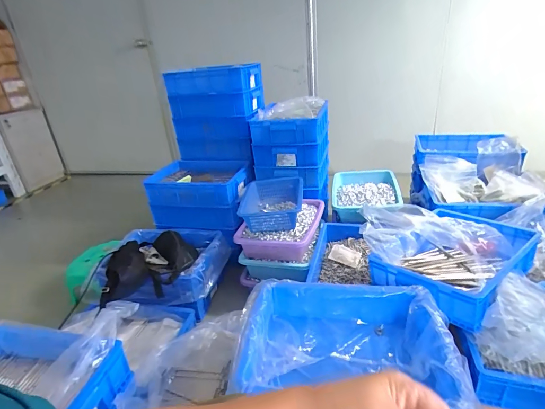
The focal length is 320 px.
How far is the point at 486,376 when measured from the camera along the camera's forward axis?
715 millimetres

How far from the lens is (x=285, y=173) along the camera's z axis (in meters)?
1.409

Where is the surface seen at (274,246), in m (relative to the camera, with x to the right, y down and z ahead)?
(0.006, 0.146, 1.130)

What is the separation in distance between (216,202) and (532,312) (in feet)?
3.531

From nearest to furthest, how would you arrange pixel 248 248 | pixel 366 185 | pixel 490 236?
pixel 490 236 → pixel 248 248 → pixel 366 185

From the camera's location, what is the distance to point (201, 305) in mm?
1275

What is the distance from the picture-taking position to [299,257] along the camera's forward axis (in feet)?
3.902

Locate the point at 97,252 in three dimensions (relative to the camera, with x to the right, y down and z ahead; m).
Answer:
(-0.755, 0.210, 1.396)

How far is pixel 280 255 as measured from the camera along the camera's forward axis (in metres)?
1.152

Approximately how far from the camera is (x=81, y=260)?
139.3 centimetres

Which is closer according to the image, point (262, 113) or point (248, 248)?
point (248, 248)

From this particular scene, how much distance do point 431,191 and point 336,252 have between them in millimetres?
446

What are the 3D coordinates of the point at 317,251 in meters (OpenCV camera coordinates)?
(0.171, 0.179, 1.235)

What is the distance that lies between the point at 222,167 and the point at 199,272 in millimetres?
580

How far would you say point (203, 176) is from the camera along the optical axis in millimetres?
1438

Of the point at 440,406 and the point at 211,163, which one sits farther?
the point at 211,163

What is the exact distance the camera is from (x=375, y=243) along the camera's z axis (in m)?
0.924

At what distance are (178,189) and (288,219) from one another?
0.542 m

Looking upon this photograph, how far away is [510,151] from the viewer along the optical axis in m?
1.278

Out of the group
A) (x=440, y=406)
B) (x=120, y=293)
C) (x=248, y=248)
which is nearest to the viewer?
(x=440, y=406)

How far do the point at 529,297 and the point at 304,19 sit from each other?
4.889ft

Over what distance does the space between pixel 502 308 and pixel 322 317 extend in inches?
16.01

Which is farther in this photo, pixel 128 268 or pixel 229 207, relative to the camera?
pixel 229 207
